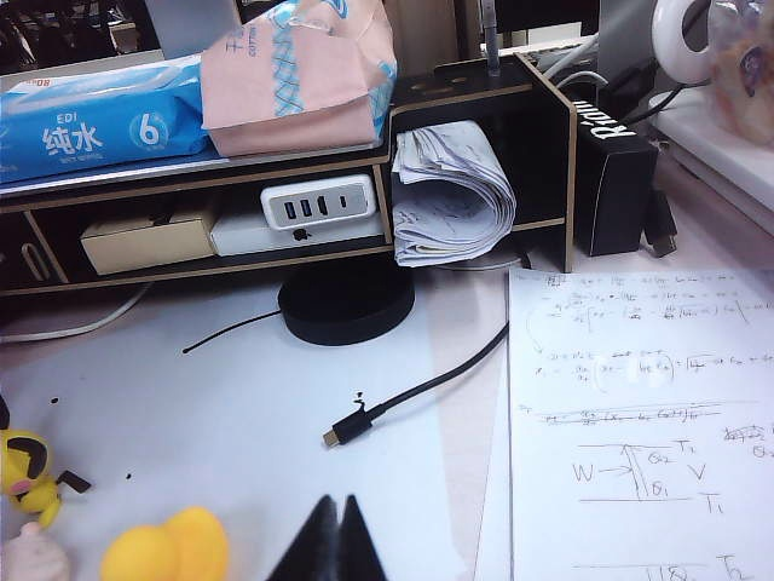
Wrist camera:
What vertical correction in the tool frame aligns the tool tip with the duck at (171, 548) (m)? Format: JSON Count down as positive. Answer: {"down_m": 0.120}
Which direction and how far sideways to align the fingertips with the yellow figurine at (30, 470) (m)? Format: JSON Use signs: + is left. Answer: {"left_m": 0.162}
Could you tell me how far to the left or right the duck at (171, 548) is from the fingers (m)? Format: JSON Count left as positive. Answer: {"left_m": 0.080}
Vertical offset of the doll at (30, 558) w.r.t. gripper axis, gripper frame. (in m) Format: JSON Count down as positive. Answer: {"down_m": 0.134}
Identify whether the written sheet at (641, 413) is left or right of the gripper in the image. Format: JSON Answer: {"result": "right"}
